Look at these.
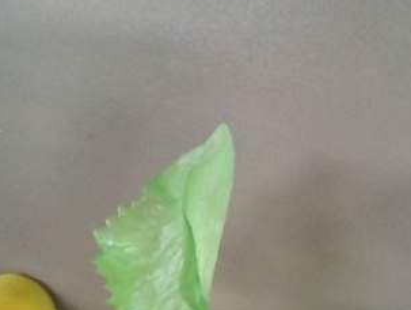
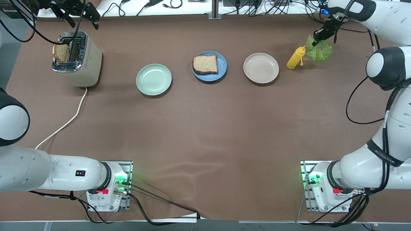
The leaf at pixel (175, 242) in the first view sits 168 mm from the camera.
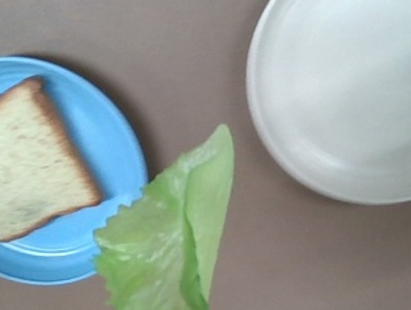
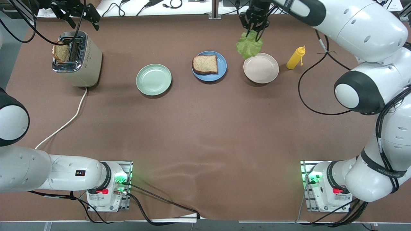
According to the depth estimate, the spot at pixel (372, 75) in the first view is 217 mm from the camera.
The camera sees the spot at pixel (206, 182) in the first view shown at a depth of 167 mm.
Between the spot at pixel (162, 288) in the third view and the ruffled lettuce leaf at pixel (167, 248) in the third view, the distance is 13 mm.
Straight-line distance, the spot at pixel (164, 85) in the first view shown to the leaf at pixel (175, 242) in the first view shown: 95 mm.
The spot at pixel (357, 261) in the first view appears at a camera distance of 228 mm.
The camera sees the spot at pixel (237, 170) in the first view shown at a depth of 237 mm.
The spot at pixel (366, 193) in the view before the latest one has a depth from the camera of 409 mm.
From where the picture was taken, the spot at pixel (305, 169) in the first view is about 229 mm away.
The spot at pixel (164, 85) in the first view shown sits 241 mm from the camera.
